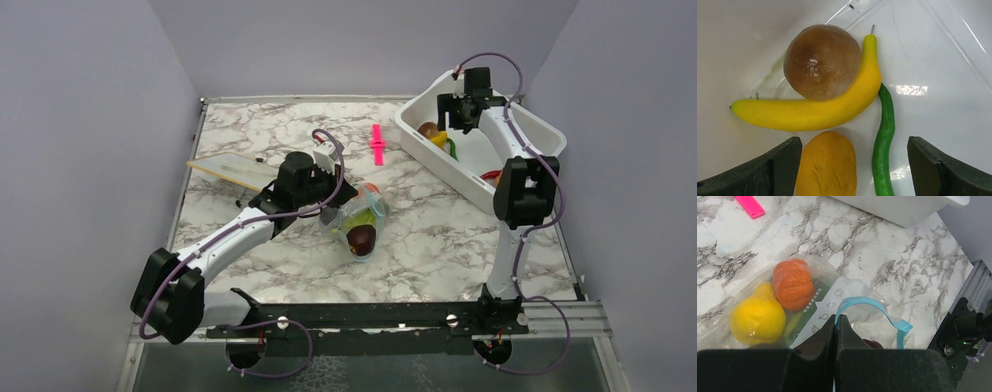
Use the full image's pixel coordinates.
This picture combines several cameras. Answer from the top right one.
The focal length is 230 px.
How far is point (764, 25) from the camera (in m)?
0.24
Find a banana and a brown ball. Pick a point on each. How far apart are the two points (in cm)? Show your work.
Banana: pixel (808, 111), depth ≈ 21.9 cm
Brown ball: pixel (822, 61), depth ≈ 19.8 cm
Difference across the image ≈ 4.6 cm
Depth difference = 21.9 - 19.8 = 2.1 cm
Distance = √(difference across the image² + depth difference²) = √(4.6² + 2.1²) = 5.1 cm
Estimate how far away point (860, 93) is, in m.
0.22
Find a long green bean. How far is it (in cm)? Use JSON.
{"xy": [884, 158], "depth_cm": 23.9}
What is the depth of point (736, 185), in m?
0.07
